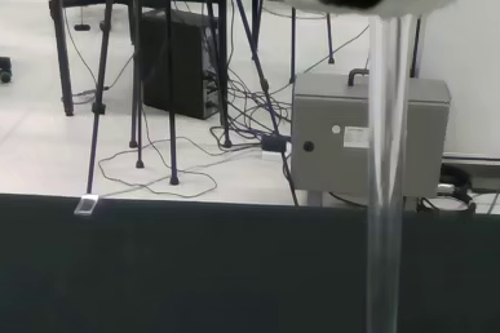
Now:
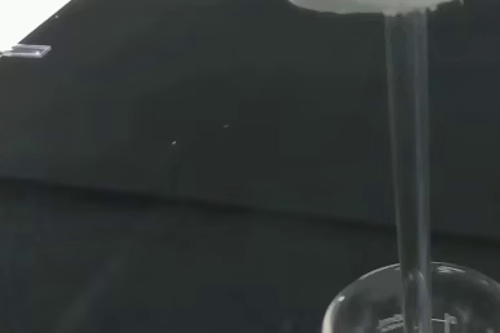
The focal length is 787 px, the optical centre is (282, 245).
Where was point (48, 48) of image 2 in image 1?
out of view
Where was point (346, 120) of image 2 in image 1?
[16, 313]
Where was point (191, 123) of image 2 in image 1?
out of view
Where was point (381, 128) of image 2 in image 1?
[45, 318]
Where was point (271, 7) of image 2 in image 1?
out of view
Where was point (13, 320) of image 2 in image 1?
out of view
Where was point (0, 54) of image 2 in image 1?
out of view
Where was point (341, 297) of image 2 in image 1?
out of view
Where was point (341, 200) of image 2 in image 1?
out of view
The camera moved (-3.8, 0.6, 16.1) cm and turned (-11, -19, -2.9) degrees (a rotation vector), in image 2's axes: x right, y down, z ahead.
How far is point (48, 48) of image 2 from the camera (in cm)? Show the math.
Same point in image 1: out of view, so can't triangulate
Estimated depth ~ 71.2 cm
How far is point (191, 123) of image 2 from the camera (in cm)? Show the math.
Same point in image 1: out of view, so can't triangulate
Estimated depth ~ 58.0 cm
